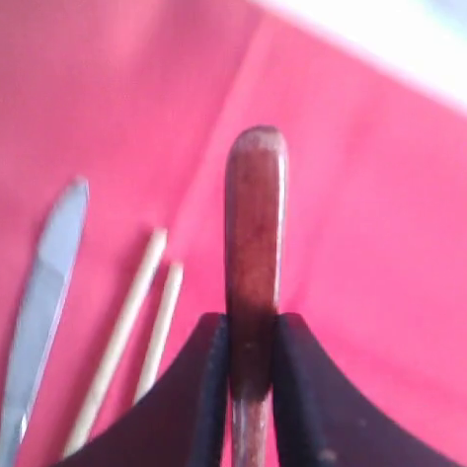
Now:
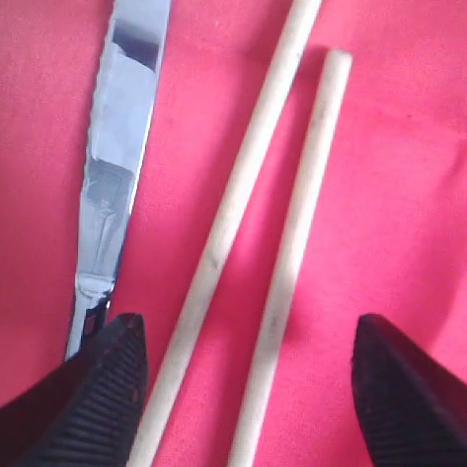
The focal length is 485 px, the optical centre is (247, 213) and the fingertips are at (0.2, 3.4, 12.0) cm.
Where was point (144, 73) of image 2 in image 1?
[60, 277]
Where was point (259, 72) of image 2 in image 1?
[127, 277]
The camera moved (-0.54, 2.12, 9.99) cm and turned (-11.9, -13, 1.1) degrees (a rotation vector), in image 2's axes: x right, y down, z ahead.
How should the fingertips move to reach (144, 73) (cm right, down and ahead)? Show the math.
Same point in image 1: (60, 277)
Lens distortion: small
Corrected for the turn = (60, 277) rotated by (11.9, 13, -1.1) degrees = (179, 177)
Shift in y = 177 - 73 = 104 px
Pixels from centre = 177 - 213 = -36 px
Depth = (focal length · move down - pixels from centre · move ahead) / shift = (485 · 2.12 - (-36) · 9.99) / 104 = (1028.2 - (-359.64)) / 104 = 1387.84 / 104 = 13.3 cm
Right of the camera = (x - centre x) · depth / focal length = (144 - 247) · 13.3 / 485 = -2.8 cm
Down from the camera = (y - centre y) · depth / focal length = (73 - 213) · 13.3 / 485 = -3.8 cm
From the fingertips = (right, down, depth) - fingertips = (-2.8, -3.8, 13.3) - (0.2, 3.4, 12.0) = (-3.0, -7.2, 1.3) cm
If I closed now, would that point be between the fingertips? no
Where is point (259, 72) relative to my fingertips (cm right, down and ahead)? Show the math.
Same point in image 1: (127, 277)
Lens distortion: small
Corrected for the turn = (127, 277) rotated by (11.9, 13, -1.1) degrees = (240, 176)
Shift in y = 176 - 72 = 104 px
Pixels from centre = 176 - 213 = -37 px
Depth = (focal length · move down - pixels from centre · move ahead) / shift = (485 · 2.12 - (-37) · 9.99) / 104 = (1028.2 - (-369.63)) / 104 = 1397.83 / 104 = 13.4 cm
Right of the camera = (x - centre x) · depth / focal length = (259 - 247) · 13.4 / 485 = 0.3 cm
Down from the camera = (y - centre y) · depth / focal length = (72 - 213) · 13.4 / 485 = -3.9 cm
From the fingertips = (right, down, depth) - fingertips = (0.3, -3.9, 13.4) - (0.2, 3.4, 12.0) = (0.1, -7.3, 1.4) cm
If I closed now, would that point be between the fingertips? no
